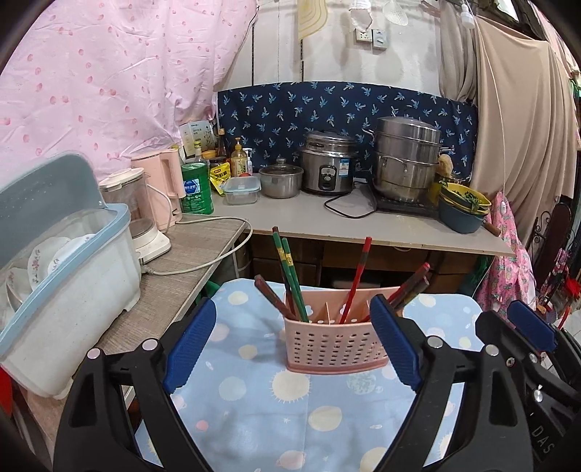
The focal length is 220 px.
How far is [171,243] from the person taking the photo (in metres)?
0.572

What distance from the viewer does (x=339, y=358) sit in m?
0.305

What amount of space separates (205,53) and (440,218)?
1.279 metres

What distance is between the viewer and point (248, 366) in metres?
0.340

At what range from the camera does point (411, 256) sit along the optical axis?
0.767 m

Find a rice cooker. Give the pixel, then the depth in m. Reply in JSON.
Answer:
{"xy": [328, 163], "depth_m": 0.860}

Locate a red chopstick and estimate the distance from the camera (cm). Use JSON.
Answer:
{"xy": [357, 279], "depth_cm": 30.4}

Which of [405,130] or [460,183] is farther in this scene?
[460,183]

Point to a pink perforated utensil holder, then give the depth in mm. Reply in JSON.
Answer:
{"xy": [336, 341], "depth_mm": 283}

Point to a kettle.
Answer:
(160, 186)

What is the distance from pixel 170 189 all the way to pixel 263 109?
0.724 m

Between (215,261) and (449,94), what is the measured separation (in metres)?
1.404

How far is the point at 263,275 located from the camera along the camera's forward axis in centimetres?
92.7

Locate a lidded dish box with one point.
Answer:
(64, 290)

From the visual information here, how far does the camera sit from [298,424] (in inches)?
9.73

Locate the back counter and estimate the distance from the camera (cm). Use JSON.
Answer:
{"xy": [364, 224], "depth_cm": 73.0}

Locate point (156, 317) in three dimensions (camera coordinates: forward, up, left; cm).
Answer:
(34.8, -15.5, 25.6)

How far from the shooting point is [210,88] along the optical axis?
2.955 feet

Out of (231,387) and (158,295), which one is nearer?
(231,387)

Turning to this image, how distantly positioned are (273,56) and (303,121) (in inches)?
18.13

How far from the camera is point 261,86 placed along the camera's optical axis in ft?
3.189

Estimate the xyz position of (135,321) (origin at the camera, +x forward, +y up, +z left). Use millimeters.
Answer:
(328, -165, 299)

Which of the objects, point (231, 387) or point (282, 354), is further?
point (282, 354)
